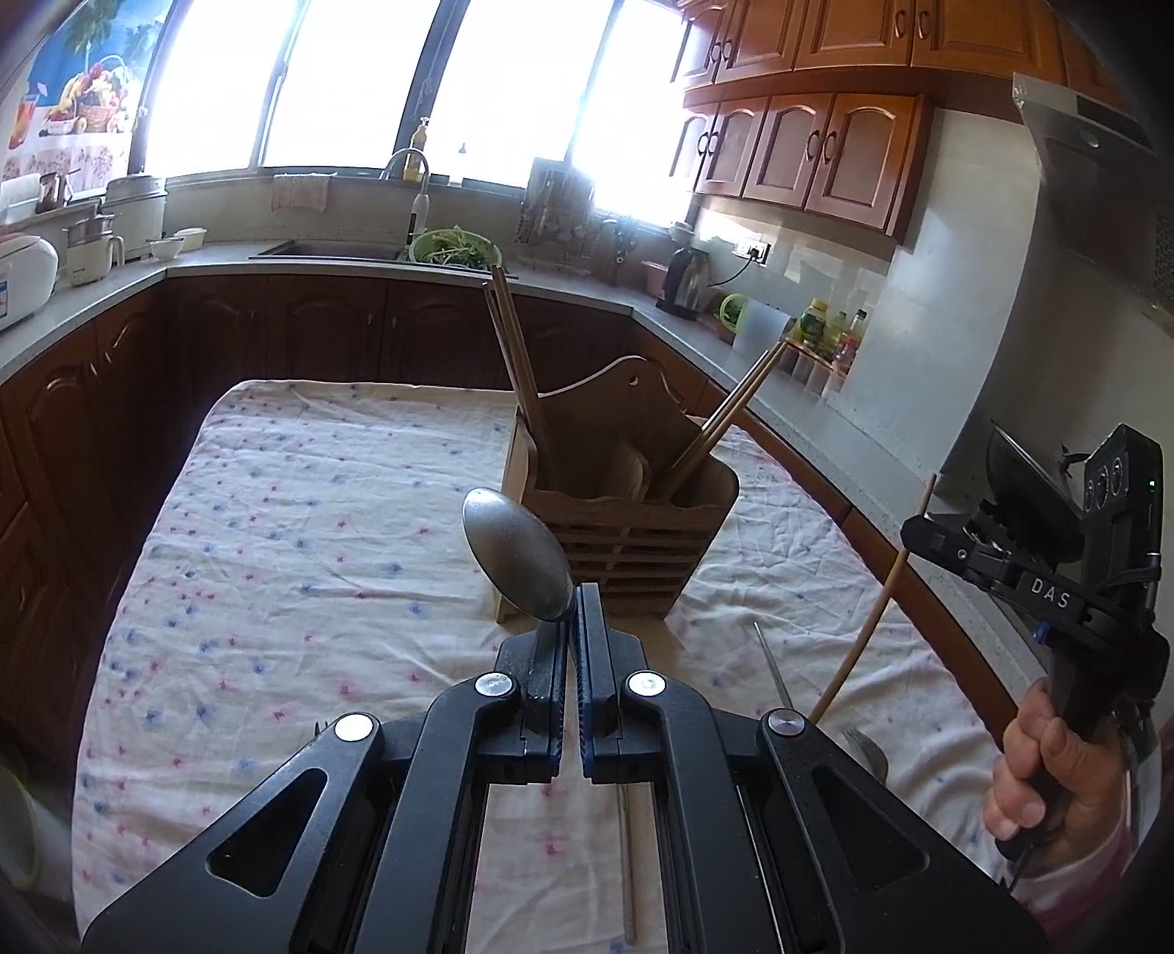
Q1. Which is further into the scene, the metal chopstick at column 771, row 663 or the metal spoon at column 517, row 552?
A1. The farther one is the metal chopstick.

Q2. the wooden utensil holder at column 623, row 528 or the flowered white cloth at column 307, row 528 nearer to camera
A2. The wooden utensil holder, I think.

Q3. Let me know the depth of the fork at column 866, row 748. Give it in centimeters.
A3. Approximately 26.0 cm.

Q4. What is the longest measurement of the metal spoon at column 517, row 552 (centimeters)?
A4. I'd say 3.7 cm.

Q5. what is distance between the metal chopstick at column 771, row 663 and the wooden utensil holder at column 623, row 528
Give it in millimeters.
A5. Around 194 mm, point to point.

